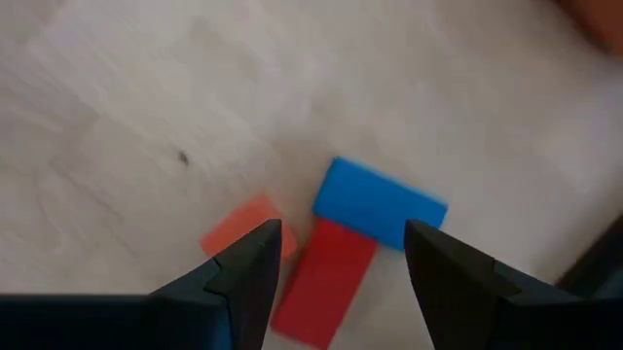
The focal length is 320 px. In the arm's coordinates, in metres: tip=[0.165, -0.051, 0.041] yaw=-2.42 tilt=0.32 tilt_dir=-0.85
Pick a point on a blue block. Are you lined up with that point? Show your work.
Blue block: pixel (379, 203)
Spot straight below the gripper: (335, 213)
Error right in the image ≈ 0.020 m
Error up in the image ≈ 0.004 m
Image right, in the arm's axes = (cos(yaw), sin(yaw)) = (cos(-2.42), sin(-2.42)) = (-0.751, -0.661)
Image up, in the arm's axes = (-sin(yaw), cos(yaw)) = (0.661, -0.751)
Move = error right * image right + error up * image up = 0.020 * (-0.751, -0.661) + 0.004 * (0.661, -0.751) = (-0.012, -0.016) m
New position = tip + move = (0.165, -0.051) + (-0.012, -0.016) = (0.153, -0.067) m
Length of the move = sqrt((-0.012)^2 + (-0.016)^2) = 0.02000 m
Lined up (within 0.02 m)? 0.02000 >= 0.02, so no
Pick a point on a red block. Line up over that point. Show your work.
Red block: pixel (326, 277)
Spot straight below the gripper: (335, 213)
Error right in the image ≈ -0.004 m
Error up in the image ≈ -0.031 m
Image right, in the arm's axes = (cos(yaw), sin(yaw)) = (cos(-2.42), sin(-2.42)) = (-0.751, -0.661)
Image up, in the arm's axes = (-sin(yaw), cos(yaw)) = (0.661, -0.751)
Move = error right * image right + error up * image up = -0.004 * (-0.751, -0.661) + (-0.031) * (0.661, -0.751) = (-0.017, 0.026) m
New position = tip + move = (0.165, -0.051) + (-0.017, 0.026) = (0.148, -0.025) m
Length of the move = sqrt((-0.017)^2 + 0.026^2) = 0.031 m
Lined up before moving (within 0.02 m)? 0.031 >= 0.02, so no
